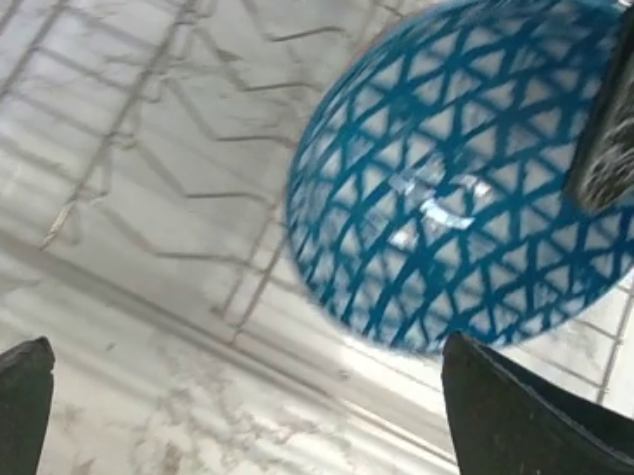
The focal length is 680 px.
[INFO] the dark blue patterned bowl at (434, 227) distance along gripper axis: 8.1 centimeters
[INFO] left or right the dark blue patterned bowl at (434, 227): right
